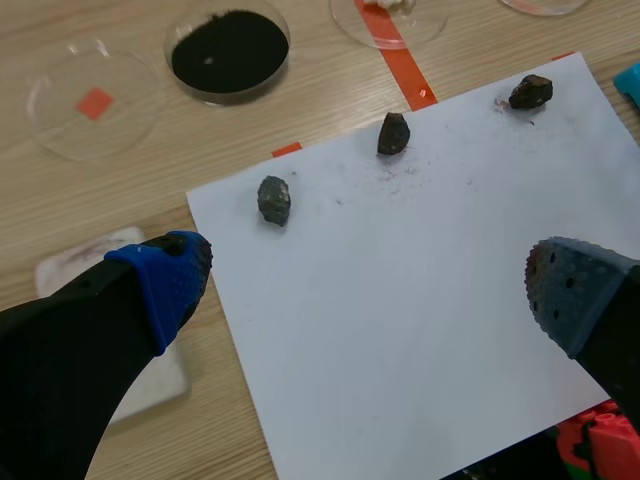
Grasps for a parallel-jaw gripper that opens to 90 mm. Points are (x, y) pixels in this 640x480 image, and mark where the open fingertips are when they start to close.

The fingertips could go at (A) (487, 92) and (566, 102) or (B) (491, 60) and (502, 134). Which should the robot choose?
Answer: A

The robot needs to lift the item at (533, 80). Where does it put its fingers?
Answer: [[521, 64], [531, 134]]

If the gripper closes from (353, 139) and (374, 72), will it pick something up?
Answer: No

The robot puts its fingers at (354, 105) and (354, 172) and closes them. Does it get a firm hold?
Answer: No

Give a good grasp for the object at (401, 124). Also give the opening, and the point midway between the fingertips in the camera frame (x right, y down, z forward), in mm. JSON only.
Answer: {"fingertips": [[363, 130], [423, 149]], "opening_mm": 41, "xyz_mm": [46, -71, 259]}

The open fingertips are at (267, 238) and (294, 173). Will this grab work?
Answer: Yes

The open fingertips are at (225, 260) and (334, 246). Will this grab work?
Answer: No

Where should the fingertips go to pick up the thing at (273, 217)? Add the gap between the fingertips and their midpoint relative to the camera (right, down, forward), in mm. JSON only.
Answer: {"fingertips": [[244, 201], [309, 207]], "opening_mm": 41, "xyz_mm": [-29, -27, 245]}

